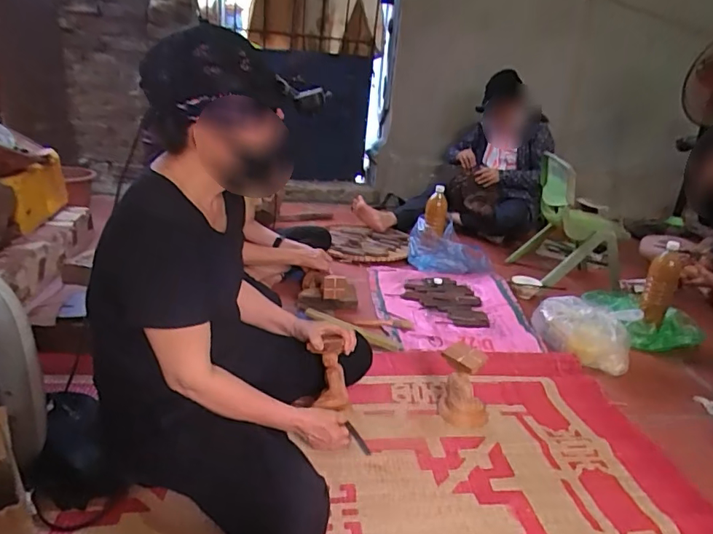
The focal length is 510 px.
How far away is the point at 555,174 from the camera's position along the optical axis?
2052mm

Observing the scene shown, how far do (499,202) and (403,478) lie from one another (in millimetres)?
1720

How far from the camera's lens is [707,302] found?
6.629ft

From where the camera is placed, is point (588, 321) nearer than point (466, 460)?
No

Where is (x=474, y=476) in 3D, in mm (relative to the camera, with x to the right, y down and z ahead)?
(234, 416, 1030)

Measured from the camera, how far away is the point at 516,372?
1.426 meters

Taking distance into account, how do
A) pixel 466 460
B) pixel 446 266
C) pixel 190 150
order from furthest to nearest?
pixel 446 266
pixel 466 460
pixel 190 150

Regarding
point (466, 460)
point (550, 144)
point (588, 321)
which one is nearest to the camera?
point (466, 460)

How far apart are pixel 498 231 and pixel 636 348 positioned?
40.49 inches

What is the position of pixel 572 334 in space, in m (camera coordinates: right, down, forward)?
(0.620, 0.194, 1.498)

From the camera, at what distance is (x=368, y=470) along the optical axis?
1.012 m

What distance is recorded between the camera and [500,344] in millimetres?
1553

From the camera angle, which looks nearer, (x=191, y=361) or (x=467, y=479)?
(x=191, y=361)

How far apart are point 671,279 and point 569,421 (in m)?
0.735

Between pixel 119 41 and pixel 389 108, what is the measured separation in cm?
129.8

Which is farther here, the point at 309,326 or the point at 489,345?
the point at 489,345

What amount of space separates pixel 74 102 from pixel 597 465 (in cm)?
252.1

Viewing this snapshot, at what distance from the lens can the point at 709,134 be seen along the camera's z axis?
1.958 metres

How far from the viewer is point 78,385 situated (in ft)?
3.796

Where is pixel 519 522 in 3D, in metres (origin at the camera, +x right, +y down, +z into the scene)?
(0.294, 0.462, 0.937)

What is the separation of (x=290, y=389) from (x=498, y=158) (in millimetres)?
1914

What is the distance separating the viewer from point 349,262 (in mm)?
2037

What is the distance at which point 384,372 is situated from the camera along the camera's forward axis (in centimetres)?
137.4
